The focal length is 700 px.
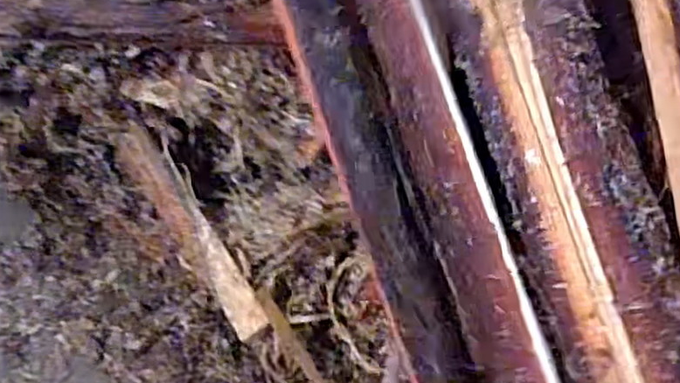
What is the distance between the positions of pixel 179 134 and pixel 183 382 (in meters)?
0.12

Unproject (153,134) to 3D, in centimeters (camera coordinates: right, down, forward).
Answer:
(-8.3, -2.5, 30.9)

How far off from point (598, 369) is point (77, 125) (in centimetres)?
23.7

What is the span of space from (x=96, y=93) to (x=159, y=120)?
3.0cm

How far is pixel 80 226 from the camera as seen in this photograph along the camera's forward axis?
32.4 centimetres

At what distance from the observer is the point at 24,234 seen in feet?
1.07

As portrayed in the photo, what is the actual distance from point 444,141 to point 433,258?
41mm

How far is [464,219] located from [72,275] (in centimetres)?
19.6

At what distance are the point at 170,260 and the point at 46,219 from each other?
0.207 feet

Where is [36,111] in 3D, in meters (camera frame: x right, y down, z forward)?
(-0.135, -0.036, 0.310)

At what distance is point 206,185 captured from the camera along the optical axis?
1.044ft

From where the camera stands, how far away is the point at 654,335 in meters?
0.21

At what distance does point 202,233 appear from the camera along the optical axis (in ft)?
1.00

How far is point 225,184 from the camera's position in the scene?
322 millimetres

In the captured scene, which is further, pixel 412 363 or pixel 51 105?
pixel 51 105

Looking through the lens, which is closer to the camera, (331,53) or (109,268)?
(331,53)

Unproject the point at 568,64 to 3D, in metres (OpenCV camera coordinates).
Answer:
(0.070, -0.039, 0.214)

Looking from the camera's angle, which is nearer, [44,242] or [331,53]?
[331,53]

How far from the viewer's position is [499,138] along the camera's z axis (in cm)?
22.4

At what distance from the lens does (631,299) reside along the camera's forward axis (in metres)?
0.21

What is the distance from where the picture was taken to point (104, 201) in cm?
32.4
